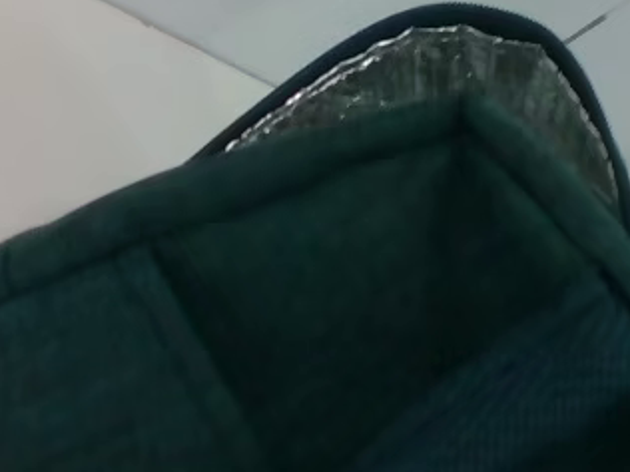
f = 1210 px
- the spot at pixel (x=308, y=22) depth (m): 0.568
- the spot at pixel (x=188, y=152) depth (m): 0.509
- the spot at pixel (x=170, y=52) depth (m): 0.540
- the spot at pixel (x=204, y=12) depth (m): 0.537
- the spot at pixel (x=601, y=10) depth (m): 0.644
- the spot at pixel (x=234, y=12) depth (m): 0.542
